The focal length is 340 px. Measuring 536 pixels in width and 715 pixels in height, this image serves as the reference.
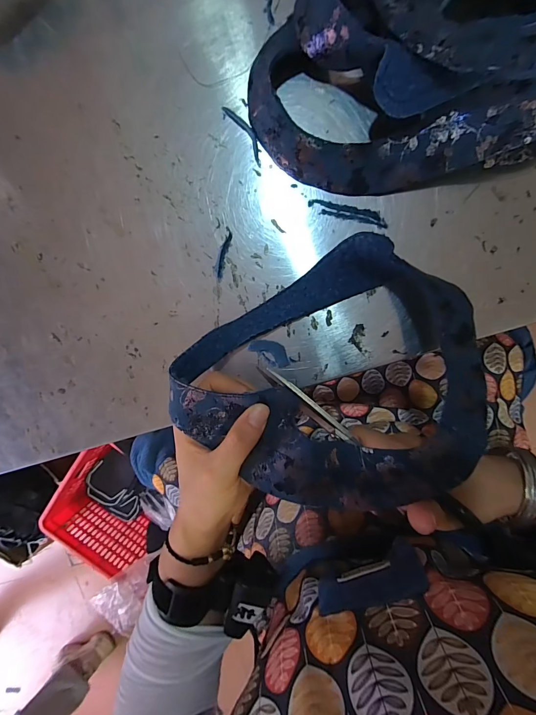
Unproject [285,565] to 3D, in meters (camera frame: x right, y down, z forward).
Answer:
(0.018, 0.208, 0.340)

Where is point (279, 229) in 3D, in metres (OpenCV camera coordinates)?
(0.011, -0.113, 0.299)

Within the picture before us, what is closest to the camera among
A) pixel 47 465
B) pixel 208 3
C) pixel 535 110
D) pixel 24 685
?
pixel 535 110

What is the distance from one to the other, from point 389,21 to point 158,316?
0.929 feet

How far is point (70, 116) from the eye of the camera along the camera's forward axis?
0.314 m

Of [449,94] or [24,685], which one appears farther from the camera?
[24,685]

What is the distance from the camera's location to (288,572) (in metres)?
0.332

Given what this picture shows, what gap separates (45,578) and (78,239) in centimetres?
163.4

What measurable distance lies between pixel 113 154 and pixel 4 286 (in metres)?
0.166

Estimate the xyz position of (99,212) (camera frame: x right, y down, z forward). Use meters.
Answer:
(-0.157, -0.135, 0.315)

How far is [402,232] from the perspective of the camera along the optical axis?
293 mm

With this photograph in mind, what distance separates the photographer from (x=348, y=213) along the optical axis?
11.47 inches

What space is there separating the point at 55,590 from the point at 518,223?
1880mm

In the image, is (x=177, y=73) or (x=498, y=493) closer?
(x=498, y=493)

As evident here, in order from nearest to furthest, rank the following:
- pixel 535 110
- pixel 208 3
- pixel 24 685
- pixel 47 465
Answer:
pixel 535 110 → pixel 208 3 → pixel 47 465 → pixel 24 685

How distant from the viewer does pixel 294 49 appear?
0.268 m

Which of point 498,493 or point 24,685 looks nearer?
point 498,493

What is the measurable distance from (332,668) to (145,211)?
37.0 cm

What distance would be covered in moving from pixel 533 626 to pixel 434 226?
0.279 meters

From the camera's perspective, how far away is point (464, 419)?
23.1cm

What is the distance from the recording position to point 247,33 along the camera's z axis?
288mm

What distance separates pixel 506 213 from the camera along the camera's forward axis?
0.281 meters

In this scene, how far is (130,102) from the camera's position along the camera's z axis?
30.5cm
